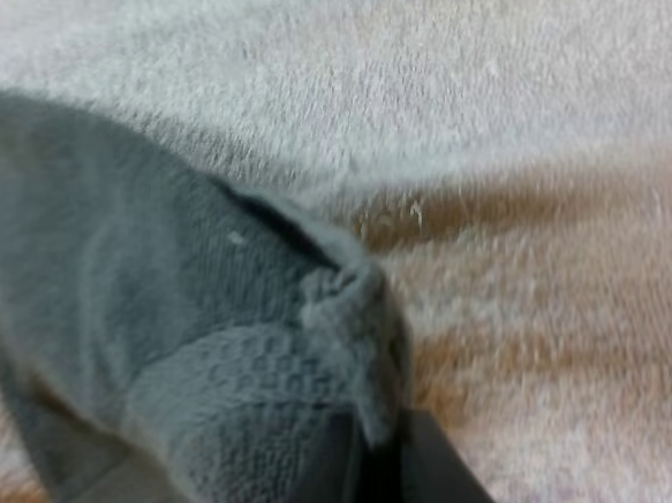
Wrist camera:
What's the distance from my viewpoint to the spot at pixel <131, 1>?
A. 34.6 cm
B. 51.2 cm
A.
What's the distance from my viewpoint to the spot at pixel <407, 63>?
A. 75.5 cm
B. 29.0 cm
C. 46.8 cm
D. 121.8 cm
B.
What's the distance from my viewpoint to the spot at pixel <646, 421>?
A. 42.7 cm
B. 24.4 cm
B.
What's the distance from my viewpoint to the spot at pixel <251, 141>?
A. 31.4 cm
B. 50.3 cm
A.
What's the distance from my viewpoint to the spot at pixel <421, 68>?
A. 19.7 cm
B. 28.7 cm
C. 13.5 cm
B.
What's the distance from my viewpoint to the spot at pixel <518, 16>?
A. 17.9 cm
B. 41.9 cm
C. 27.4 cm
C.
